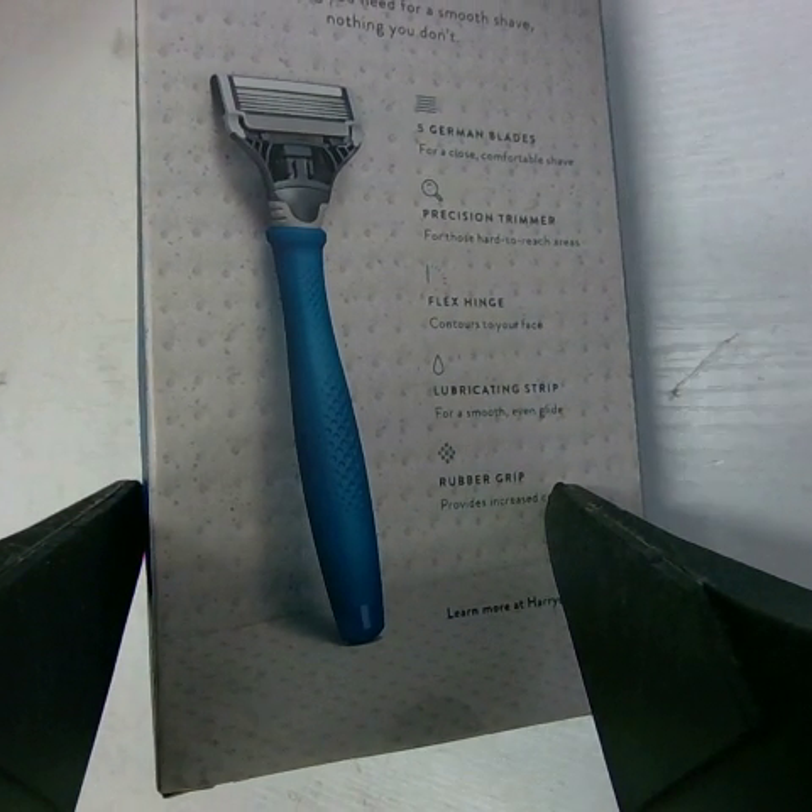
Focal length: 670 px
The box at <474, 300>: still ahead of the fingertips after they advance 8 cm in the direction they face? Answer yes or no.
no
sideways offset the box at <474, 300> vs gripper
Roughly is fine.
3 cm right
